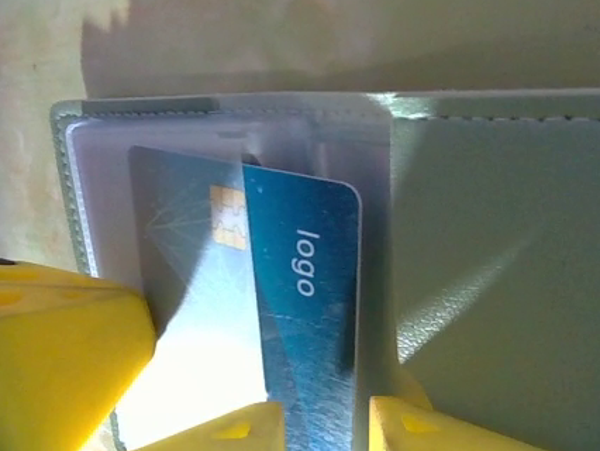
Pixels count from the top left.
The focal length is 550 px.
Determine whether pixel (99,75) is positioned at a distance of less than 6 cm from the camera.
no
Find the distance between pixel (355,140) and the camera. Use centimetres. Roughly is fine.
Approximately 8 cm.
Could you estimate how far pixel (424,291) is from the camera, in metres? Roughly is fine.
The depth is 0.08 m.
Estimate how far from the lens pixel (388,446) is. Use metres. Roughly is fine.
Around 0.07 m.
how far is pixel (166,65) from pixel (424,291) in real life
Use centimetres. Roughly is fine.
About 7 cm, straight-line.
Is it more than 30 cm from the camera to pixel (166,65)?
no
